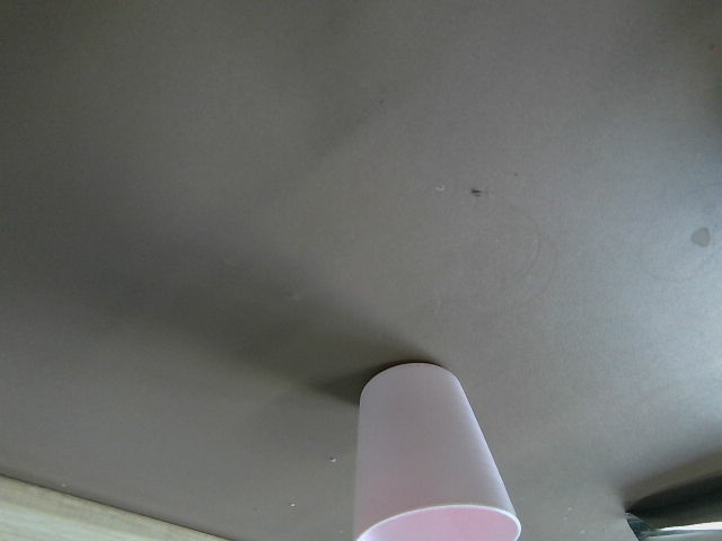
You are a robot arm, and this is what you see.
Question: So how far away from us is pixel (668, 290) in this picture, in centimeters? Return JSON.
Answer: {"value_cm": 25.9}

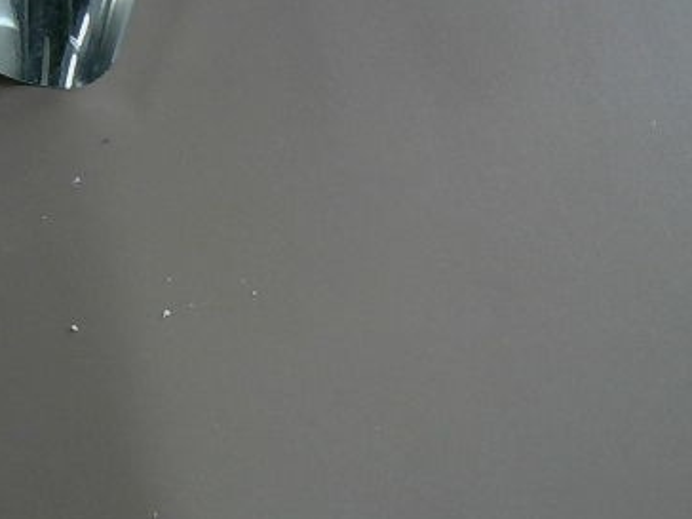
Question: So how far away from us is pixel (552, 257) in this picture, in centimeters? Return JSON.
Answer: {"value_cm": 37.5}

